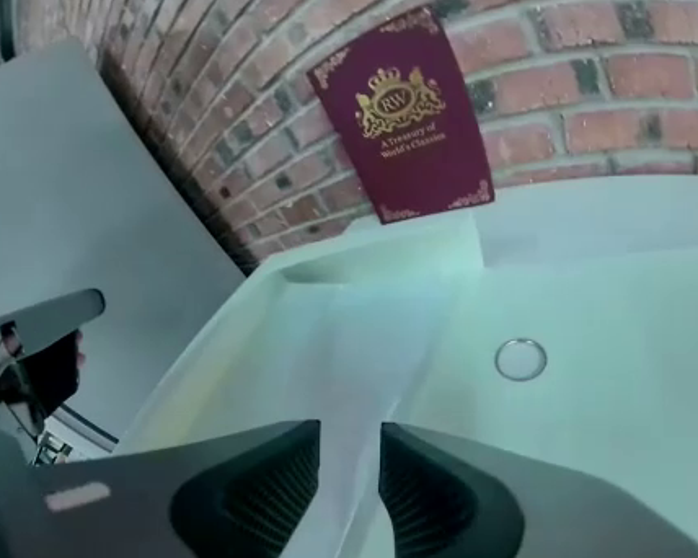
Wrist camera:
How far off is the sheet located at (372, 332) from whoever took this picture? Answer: 0.19 m from the camera.
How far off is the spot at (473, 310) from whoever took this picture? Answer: 0.16 m from the camera.
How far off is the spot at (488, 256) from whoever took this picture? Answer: 0.19 m from the camera.
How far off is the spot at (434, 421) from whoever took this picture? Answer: 0.12 m from the camera.
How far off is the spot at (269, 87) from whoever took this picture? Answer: 0.32 m from the camera.
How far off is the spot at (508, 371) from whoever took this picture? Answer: 0.11 m from the camera.
